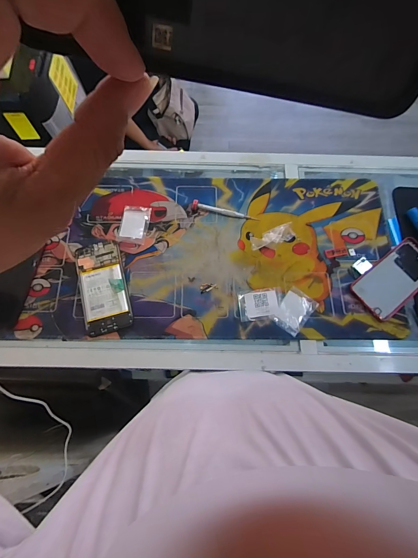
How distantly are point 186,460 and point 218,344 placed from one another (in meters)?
0.230

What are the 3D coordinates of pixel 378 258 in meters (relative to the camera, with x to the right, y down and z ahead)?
(0.289, -0.035, 0.508)

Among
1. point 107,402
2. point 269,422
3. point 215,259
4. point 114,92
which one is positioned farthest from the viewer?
point 107,402

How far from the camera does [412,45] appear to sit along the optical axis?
11.3 centimetres

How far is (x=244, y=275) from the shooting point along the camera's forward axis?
1.619 feet

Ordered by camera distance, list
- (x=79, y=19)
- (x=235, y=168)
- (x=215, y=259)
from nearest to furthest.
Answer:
(x=79, y=19), (x=215, y=259), (x=235, y=168)

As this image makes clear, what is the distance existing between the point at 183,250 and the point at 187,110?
1.041 metres

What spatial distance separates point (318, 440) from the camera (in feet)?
0.760

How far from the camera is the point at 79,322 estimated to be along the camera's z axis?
457mm

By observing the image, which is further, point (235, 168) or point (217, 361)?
point (235, 168)

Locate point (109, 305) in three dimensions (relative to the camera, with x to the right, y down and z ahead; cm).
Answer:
(-15.5, 4.2, 46.2)

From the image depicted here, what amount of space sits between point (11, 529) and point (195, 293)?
330mm

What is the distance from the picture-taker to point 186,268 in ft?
1.627

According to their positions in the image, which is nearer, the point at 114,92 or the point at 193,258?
the point at 114,92

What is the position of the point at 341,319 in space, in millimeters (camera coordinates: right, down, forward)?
(209, 64, 469)

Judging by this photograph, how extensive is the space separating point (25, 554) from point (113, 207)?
0.458m

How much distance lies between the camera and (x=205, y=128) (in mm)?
1859

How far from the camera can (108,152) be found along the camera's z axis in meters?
0.114

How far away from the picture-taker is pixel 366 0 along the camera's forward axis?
0.330 ft

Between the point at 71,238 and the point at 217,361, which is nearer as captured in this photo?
the point at 217,361

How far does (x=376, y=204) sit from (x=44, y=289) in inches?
23.82

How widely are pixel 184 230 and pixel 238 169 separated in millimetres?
182

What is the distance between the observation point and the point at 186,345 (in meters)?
0.455
